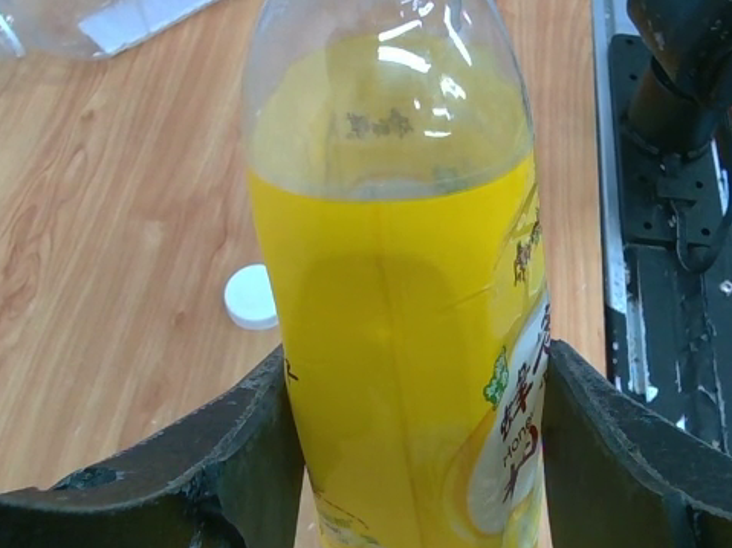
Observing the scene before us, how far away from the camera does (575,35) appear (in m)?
0.53

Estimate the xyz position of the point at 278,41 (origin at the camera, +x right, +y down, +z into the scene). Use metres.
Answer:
(-0.011, -0.031, 0.090)

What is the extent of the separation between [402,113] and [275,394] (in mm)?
52

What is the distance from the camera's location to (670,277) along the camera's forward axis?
418 millimetres

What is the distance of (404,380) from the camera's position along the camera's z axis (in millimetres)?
106

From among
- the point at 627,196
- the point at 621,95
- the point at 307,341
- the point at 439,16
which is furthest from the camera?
the point at 621,95

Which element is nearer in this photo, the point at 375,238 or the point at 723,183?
the point at 375,238

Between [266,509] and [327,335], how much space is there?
0.03 m

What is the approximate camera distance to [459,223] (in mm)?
95

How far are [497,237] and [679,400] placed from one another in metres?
0.33

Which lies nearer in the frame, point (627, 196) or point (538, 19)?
point (627, 196)

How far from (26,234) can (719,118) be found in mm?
462

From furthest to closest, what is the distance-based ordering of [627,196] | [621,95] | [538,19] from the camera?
[538,19] → [621,95] → [627,196]

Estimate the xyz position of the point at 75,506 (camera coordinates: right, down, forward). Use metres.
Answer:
(-0.025, 0.021, 0.061)

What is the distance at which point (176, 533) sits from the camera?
65 mm

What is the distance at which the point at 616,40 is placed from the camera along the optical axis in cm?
51.8

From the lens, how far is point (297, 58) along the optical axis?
0.09 metres

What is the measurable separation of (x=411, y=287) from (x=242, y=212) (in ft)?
1.20

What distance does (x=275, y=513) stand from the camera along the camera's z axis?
10.8 centimetres

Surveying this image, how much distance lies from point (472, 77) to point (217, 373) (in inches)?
12.99

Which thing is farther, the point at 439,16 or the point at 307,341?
the point at 307,341

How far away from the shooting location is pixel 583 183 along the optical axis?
1.501ft

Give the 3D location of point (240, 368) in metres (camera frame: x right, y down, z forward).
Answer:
(-0.072, 0.055, 0.395)
